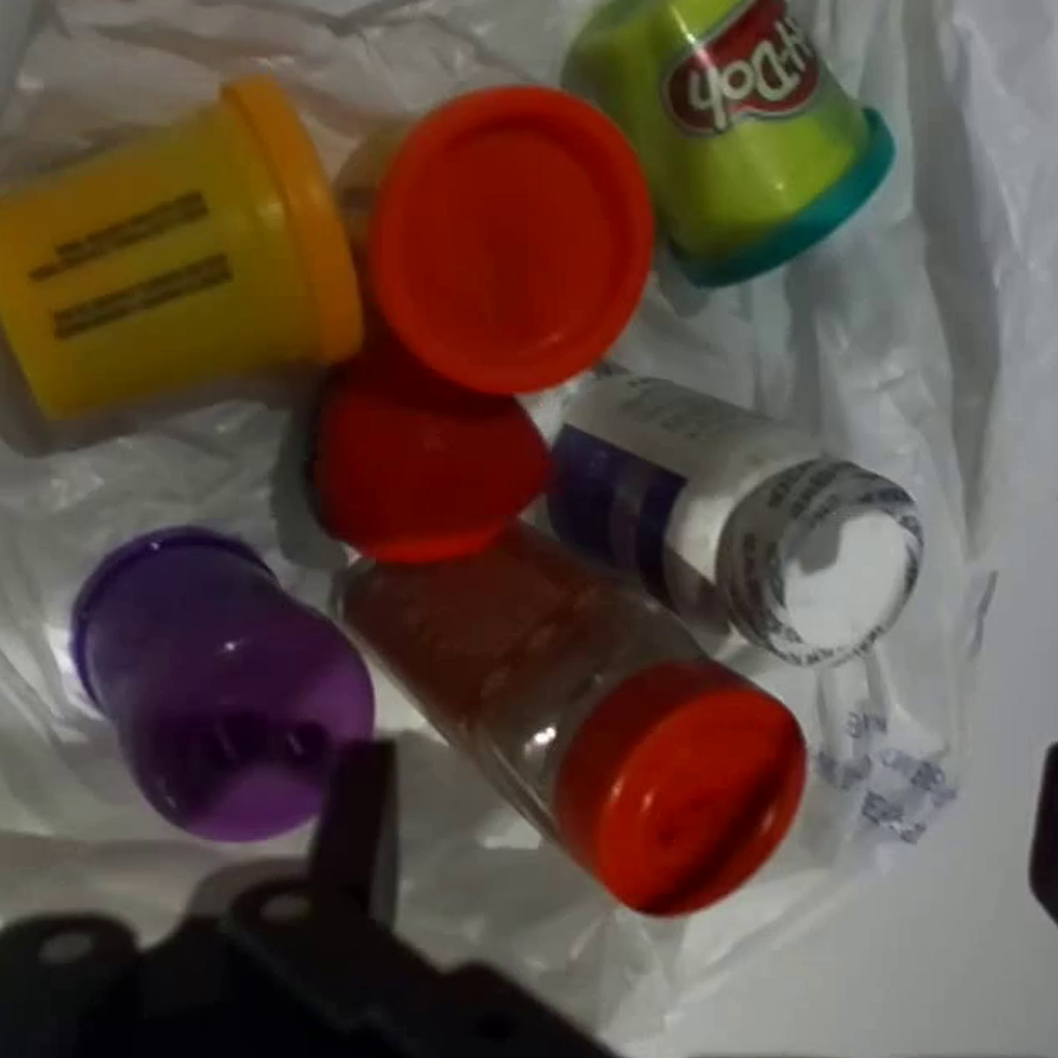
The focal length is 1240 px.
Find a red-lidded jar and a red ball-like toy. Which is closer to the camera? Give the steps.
Red-lidded jar: at (689, 789), depth ≈ 20.1 cm
Red ball-like toy: at (425, 476), depth ≈ 23.1 cm
Depths: 20.1 < 23.1
Closer to the camera: red-lidded jar
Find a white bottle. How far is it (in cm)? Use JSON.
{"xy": [664, 490], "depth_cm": 25.0}
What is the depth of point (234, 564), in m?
0.249
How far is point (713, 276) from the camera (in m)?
0.258
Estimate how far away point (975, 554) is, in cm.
29.2
